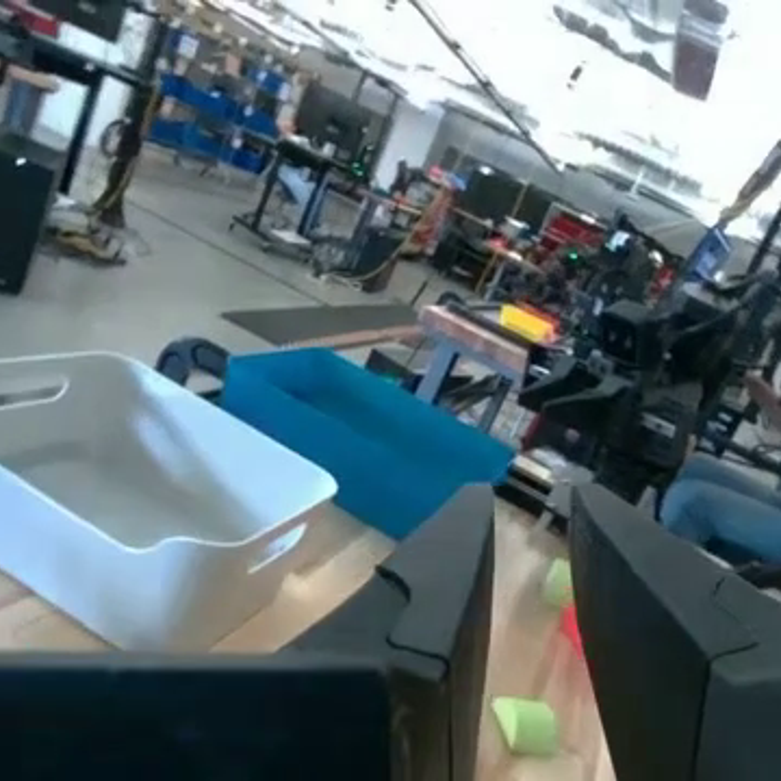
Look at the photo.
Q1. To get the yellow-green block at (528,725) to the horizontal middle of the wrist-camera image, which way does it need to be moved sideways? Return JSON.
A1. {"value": "left"}

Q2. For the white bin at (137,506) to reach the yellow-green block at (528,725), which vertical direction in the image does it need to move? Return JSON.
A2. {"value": "down"}

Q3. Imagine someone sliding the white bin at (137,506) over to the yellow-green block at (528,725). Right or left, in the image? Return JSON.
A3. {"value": "right"}

